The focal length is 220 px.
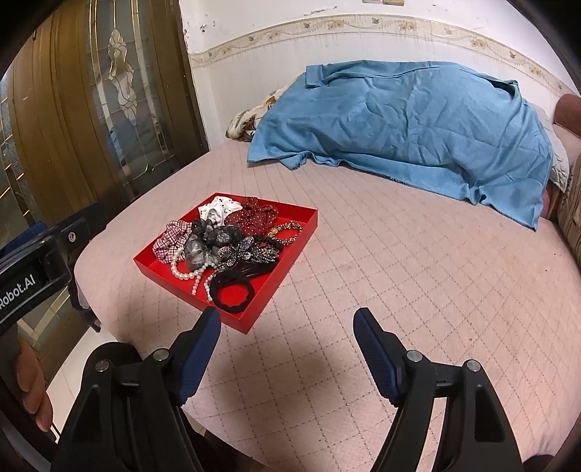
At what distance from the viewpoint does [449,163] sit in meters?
0.45

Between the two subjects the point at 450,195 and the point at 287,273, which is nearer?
the point at 287,273

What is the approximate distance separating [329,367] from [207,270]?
0.22m

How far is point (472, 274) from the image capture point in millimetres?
272

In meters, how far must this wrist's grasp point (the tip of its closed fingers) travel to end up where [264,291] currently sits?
0.14

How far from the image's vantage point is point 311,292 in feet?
0.96

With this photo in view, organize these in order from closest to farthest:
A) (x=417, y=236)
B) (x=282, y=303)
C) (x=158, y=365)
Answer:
1. (x=158, y=365)
2. (x=282, y=303)
3. (x=417, y=236)

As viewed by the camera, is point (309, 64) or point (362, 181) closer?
point (362, 181)

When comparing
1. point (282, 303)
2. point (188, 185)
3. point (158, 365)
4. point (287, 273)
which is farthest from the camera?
point (188, 185)

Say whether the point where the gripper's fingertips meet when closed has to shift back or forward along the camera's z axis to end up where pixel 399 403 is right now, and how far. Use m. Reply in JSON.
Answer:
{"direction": "back", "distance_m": 0.073}

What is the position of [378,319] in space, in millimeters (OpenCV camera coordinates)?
(113, 85, 250)

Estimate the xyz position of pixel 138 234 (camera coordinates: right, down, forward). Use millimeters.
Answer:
(-354, -40, 449)

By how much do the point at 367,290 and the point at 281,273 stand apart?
0.12 meters

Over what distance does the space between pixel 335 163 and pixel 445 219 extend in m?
0.36

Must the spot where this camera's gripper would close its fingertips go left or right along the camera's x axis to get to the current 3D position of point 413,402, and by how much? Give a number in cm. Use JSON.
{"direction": "right", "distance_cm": 3.8}

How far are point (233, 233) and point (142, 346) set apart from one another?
0.22 m

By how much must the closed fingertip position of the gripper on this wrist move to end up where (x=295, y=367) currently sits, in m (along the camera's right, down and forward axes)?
(0.008, 0.089, 0.085)

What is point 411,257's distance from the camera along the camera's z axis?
1.052 feet

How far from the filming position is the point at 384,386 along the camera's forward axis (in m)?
0.07

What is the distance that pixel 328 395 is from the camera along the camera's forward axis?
0.615 ft

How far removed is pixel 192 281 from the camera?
31.2 cm

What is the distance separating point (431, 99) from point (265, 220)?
55.5cm

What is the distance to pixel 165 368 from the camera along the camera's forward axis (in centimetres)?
6.4

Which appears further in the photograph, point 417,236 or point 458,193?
point 458,193

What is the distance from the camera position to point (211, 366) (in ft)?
0.73

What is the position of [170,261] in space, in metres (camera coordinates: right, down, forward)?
(-0.199, 0.018, 0.343)
